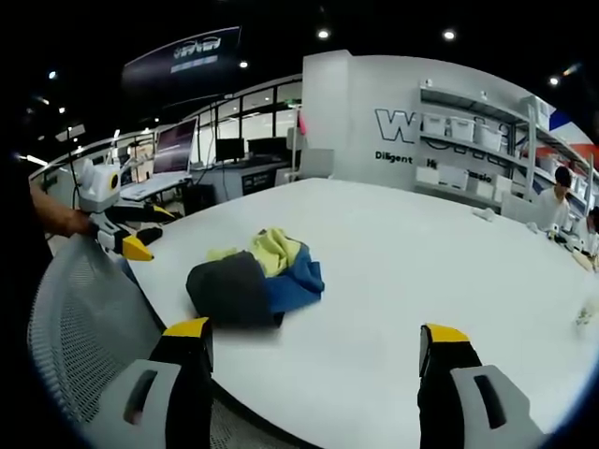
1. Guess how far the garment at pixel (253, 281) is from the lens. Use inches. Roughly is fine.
9
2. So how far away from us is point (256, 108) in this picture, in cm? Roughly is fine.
367
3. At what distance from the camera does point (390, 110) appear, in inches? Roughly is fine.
87
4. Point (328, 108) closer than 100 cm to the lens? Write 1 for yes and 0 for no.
0
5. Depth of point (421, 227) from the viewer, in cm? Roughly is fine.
54
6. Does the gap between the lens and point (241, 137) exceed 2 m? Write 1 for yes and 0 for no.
1
